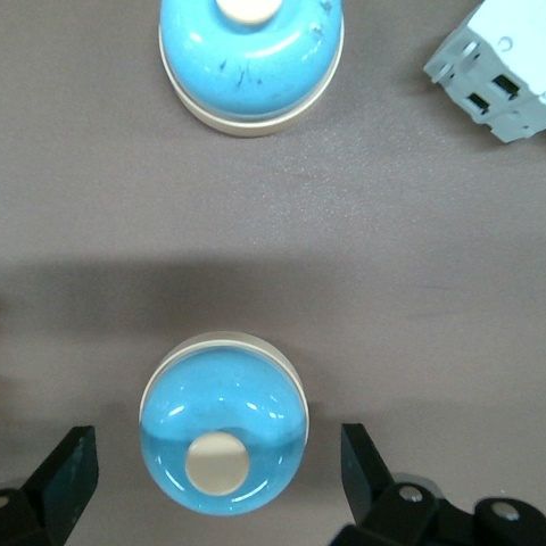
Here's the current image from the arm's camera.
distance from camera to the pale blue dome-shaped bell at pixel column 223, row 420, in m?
Approx. 0.140 metres
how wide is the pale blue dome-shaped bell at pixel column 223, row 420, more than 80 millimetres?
No
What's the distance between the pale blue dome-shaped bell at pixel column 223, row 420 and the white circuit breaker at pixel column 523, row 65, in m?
Approx. 0.140 metres
